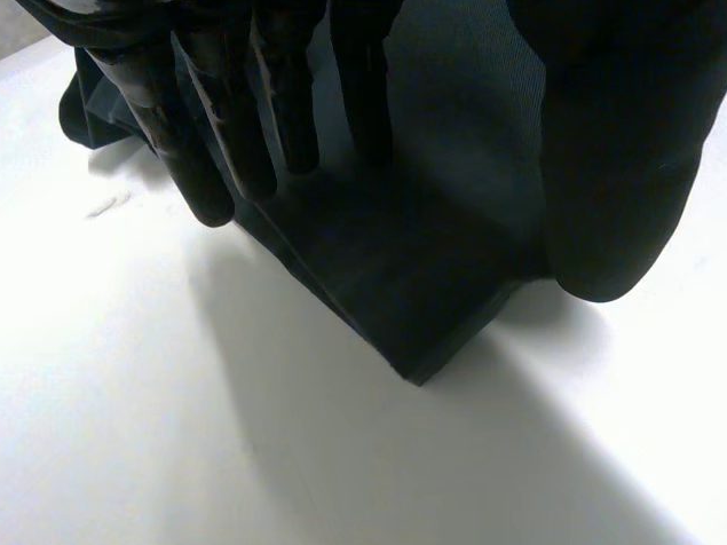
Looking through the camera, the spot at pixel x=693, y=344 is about 128 mm away.
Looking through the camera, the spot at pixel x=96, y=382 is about 163 mm away.
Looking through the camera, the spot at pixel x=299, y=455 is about 131 mm away.
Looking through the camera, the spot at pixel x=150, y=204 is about 227 mm away.
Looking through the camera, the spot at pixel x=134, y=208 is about 230 mm away.
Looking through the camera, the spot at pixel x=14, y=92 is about 479 mm away.
